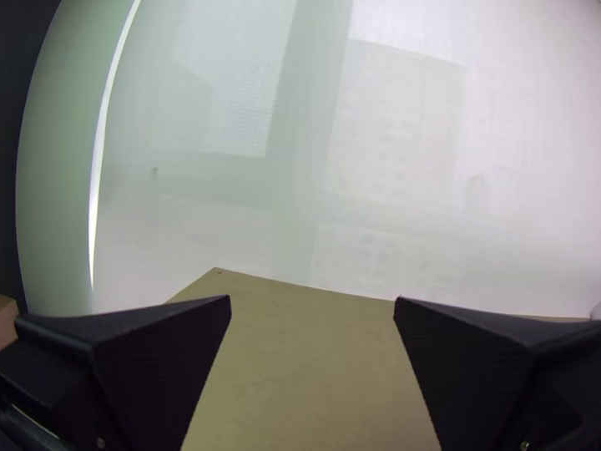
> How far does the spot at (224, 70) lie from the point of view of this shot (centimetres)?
54
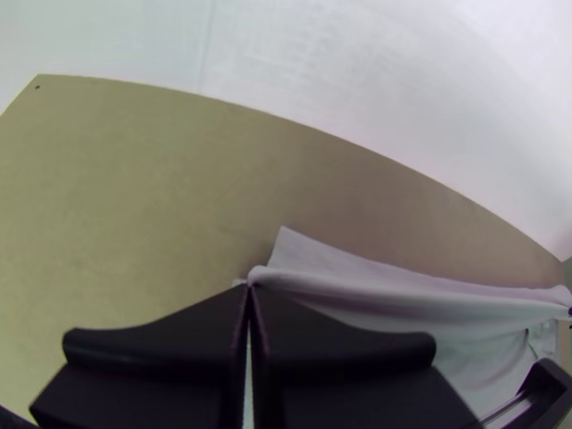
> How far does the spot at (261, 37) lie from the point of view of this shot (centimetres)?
21
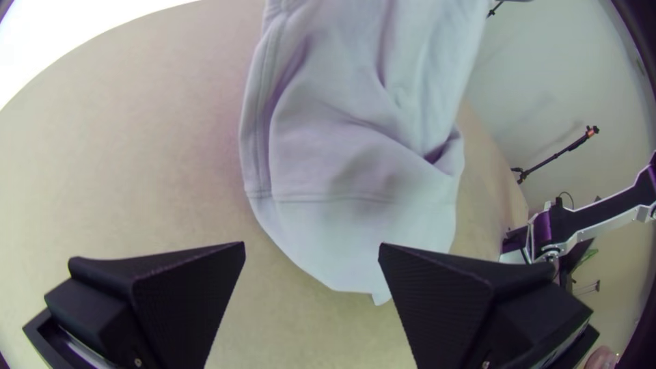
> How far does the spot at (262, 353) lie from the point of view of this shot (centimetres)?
14
